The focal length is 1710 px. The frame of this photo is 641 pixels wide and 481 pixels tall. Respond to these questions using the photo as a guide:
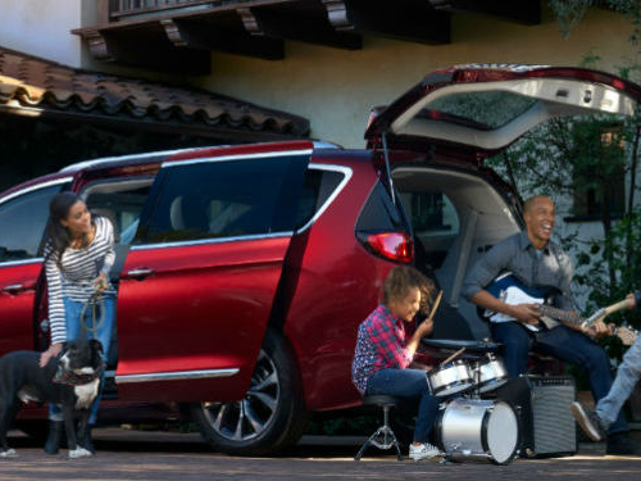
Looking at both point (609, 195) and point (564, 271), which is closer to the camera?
point (564, 271)

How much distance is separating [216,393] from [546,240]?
1935mm

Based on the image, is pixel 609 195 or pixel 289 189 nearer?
pixel 289 189

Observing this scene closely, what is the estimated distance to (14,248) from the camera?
33.0 feet

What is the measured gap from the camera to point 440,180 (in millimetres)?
9400

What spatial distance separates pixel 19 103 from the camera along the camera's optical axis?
522 inches

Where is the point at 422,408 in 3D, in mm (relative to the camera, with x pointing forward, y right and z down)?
(8341, 498, 820)

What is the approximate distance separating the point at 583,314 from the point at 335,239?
14.6 ft

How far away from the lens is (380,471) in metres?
7.85

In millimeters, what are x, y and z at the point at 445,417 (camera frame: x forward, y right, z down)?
(8198, 600, 849)

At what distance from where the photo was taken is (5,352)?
379 inches

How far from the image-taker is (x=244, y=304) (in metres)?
8.85

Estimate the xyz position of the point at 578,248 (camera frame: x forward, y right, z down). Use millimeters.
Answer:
(13715, 2079, 62)

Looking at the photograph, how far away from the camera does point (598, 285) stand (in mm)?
12980

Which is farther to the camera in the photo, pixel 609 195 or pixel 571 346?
pixel 609 195

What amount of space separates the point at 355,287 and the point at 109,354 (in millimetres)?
1549

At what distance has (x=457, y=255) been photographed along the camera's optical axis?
9538mm

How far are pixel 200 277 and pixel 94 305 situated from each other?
1.89 ft

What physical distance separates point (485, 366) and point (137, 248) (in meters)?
2.14

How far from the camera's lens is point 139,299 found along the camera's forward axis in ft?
30.1

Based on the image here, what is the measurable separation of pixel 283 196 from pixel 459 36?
6.25 metres
